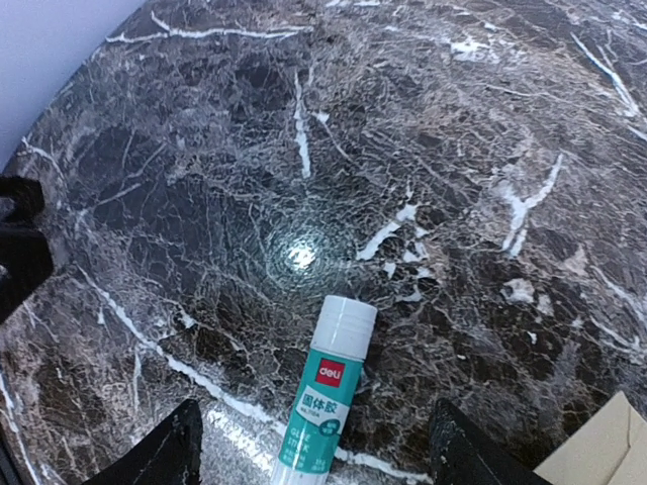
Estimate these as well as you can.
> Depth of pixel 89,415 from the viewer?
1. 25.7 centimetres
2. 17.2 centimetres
2. 17.2 centimetres
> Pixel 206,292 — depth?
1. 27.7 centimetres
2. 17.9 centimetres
2. 17.9 centimetres
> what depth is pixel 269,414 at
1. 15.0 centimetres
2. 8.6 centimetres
1. 15.0 centimetres
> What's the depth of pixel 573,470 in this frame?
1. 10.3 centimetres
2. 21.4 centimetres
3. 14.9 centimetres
1. 10.3 centimetres
